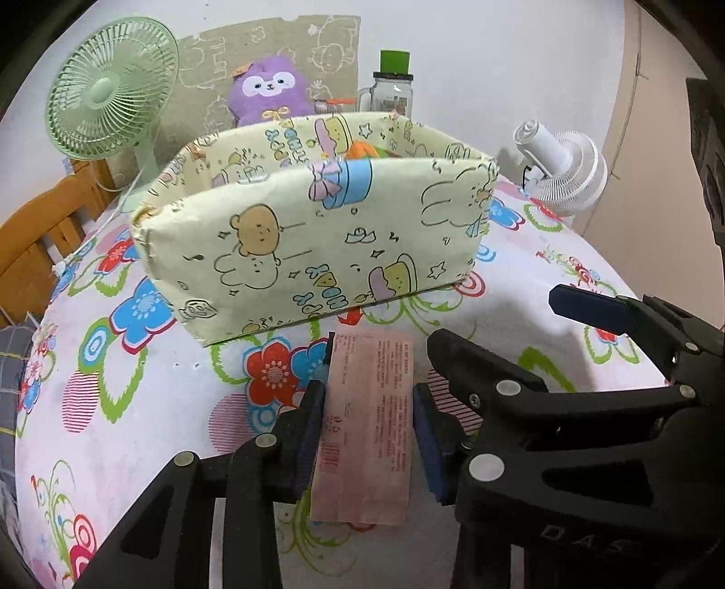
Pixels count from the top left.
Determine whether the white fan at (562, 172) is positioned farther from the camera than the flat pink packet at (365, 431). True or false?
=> true
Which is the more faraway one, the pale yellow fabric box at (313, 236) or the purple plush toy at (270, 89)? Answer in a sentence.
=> Between the purple plush toy at (270, 89) and the pale yellow fabric box at (313, 236), the one that lies farther from the camera is the purple plush toy.
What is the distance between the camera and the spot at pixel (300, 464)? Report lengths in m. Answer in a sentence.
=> The spot at pixel (300, 464) has a depth from the camera of 0.070m.
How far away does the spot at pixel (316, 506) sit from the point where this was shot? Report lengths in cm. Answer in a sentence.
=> From the viewpoint of this photo, the spot at pixel (316, 506) is 9.2cm away.
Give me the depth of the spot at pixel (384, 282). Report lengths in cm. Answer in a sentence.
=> Looking through the camera, the spot at pixel (384, 282) is about 16.2cm away.
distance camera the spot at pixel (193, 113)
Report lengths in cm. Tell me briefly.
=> The spot at pixel (193, 113) sits 35.4cm from the camera.
